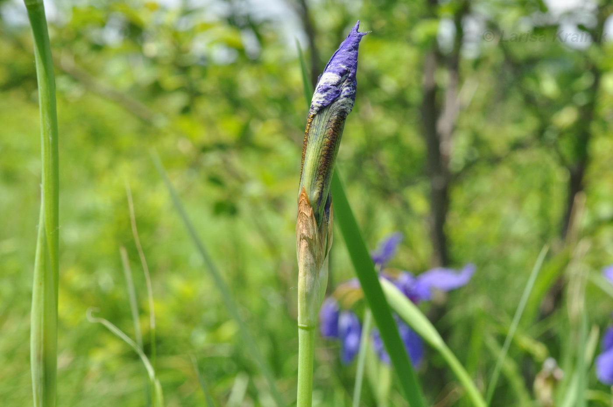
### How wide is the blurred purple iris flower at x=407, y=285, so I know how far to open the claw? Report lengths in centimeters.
8.0 cm

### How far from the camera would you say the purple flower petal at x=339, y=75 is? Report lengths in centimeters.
18.0 cm

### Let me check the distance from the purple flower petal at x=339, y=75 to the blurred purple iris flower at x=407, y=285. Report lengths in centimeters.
16.7 cm

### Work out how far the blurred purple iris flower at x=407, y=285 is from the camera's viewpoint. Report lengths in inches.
12.8 in

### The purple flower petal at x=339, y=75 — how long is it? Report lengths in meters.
0.028 m

